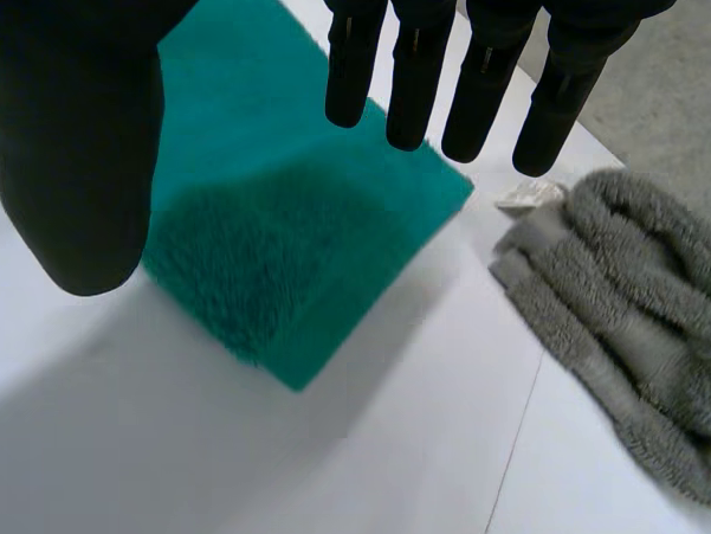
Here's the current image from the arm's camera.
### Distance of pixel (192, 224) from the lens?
~16.8 centimeters.

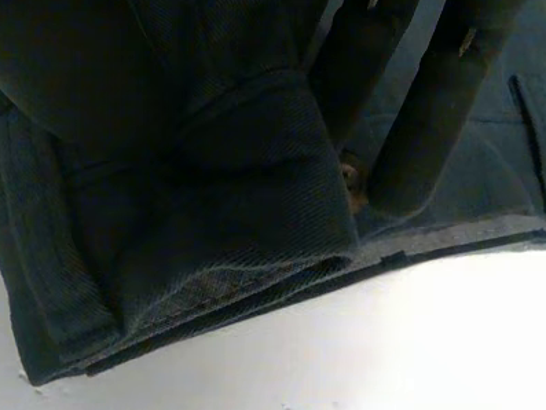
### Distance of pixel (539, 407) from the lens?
~19.3 centimeters.

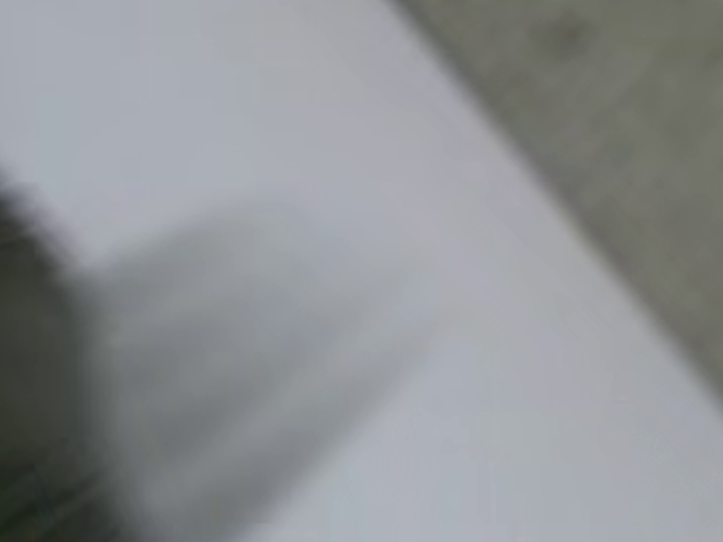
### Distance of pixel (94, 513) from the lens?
~28.7 centimeters.

